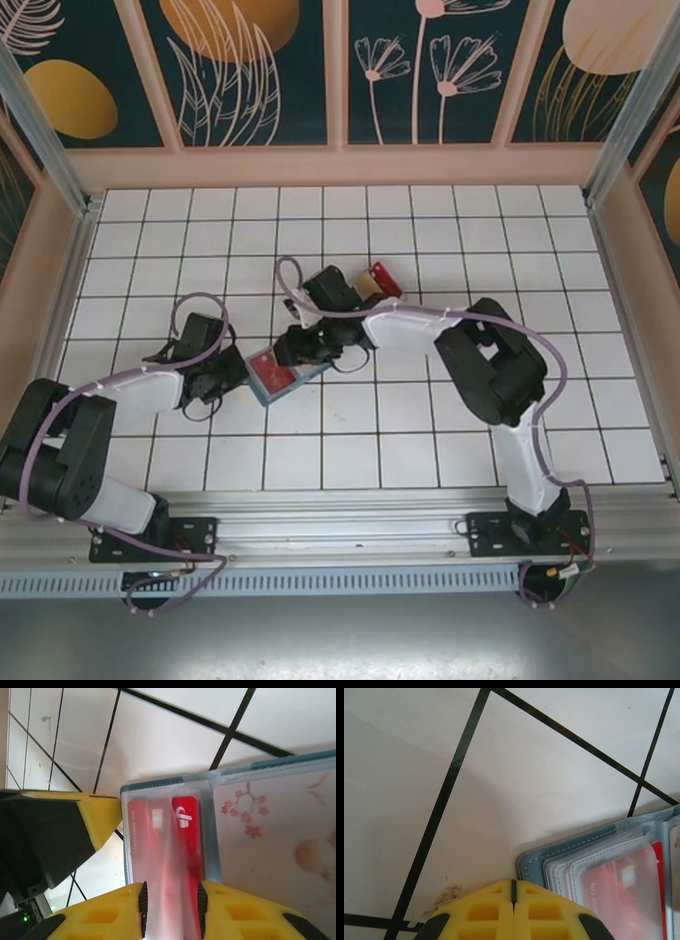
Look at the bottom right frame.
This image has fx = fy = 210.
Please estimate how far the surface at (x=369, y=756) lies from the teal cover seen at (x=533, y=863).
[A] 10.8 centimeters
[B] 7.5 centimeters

B

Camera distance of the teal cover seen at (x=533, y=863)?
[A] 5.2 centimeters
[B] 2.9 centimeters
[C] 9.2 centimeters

C

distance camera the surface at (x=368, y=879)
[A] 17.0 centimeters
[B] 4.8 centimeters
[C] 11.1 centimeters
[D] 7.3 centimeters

D

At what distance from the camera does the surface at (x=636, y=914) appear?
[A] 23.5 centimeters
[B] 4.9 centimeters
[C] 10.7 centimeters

C

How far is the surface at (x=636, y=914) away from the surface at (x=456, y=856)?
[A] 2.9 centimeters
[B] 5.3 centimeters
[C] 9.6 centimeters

C

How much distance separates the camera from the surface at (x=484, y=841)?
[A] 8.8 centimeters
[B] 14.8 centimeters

A

